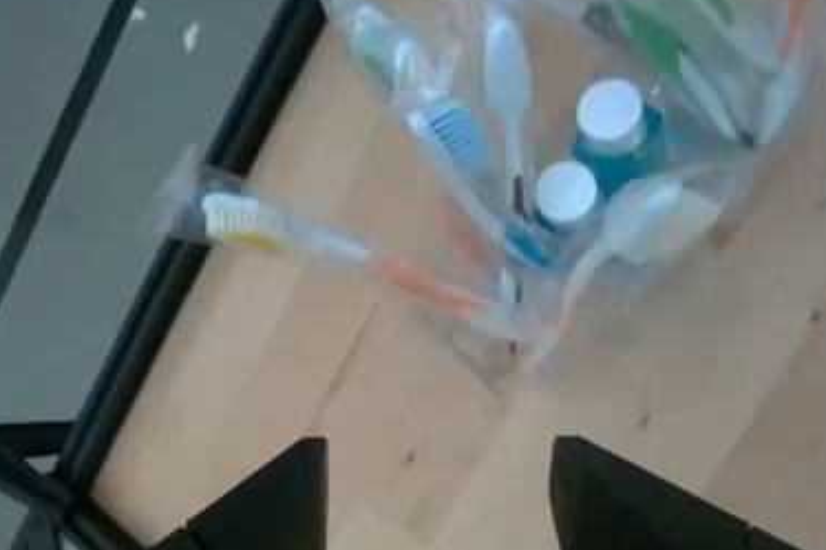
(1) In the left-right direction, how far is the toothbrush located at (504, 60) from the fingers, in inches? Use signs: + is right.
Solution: 1
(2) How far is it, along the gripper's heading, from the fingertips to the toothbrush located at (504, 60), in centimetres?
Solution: 13
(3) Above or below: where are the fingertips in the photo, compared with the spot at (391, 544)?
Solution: above
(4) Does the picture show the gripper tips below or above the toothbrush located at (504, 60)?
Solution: below
